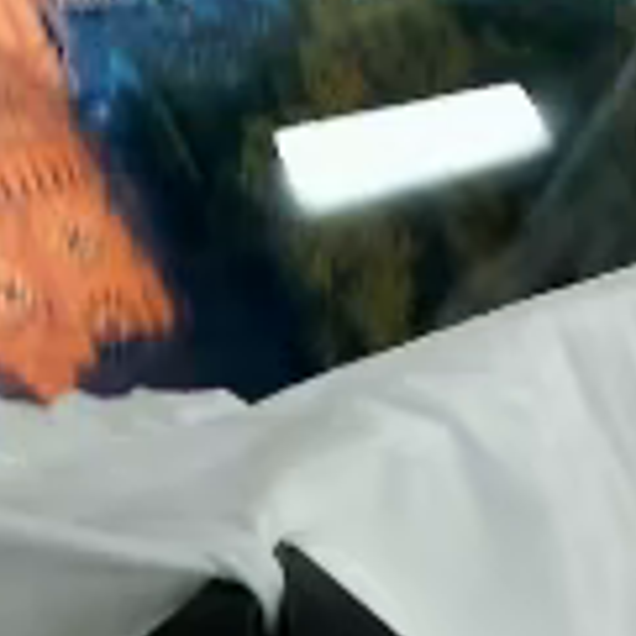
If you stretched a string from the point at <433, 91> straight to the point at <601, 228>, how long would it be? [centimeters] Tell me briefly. That's roughly 16.3 cm.
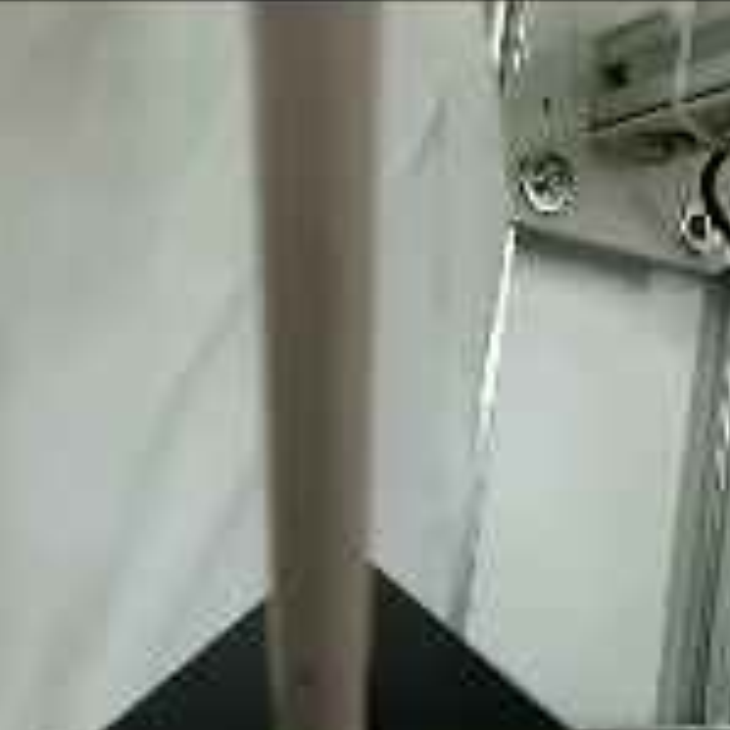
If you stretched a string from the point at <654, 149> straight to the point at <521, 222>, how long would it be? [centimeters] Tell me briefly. That's roughly 4.7 cm.
